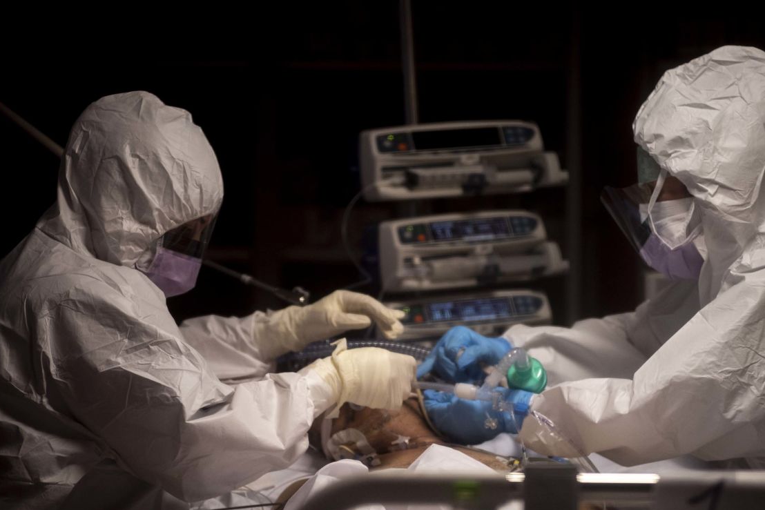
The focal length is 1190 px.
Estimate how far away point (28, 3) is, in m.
2.442
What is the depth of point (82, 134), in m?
1.668
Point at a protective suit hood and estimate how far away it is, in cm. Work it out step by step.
Position in the image: (732, 148)
Opposite edges: (711, 53), (751, 242)
Span in pixels = √((751 - 711)² + (242 - 53)²) = 193 px
Physical span ≈ 27.2 cm
Depth = focal length · physical span / span in pixels = 1190 · 27.2 / 193 = 167.7 cm
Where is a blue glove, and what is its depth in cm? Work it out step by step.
Position in the image: (474, 415)
Opposite edges: (428, 416), (525, 414)
Span in pixels = √((525 - 428)² + (416 - 414)²) = 97 px
Physical span ≈ 15.3 cm
Depth = focal length · physical span / span in pixels = 1190 · 15.3 / 97 = 187.7 cm
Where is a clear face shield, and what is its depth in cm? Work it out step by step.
Position in the image: (657, 222)
Opposite edges: (638, 148), (694, 279)
Span in pixels = √((694 - 638)² + (279 - 148)²) = 142 px
Physical span ≈ 21.5 cm
Depth = focal length · physical span / span in pixels = 1190 · 21.5 / 142 = 180.2 cm
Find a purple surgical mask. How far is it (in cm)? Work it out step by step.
Position in the image: (672, 259)
Opposite edges: (640, 248), (700, 268)
Span in pixels = √((700 - 640)² + (268 - 248)²) = 63 px
Physical span ≈ 9.7 cm
Depth = focal length · physical span / span in pixels = 1190 · 9.7 / 63 = 183.2 cm
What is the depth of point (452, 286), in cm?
239.1
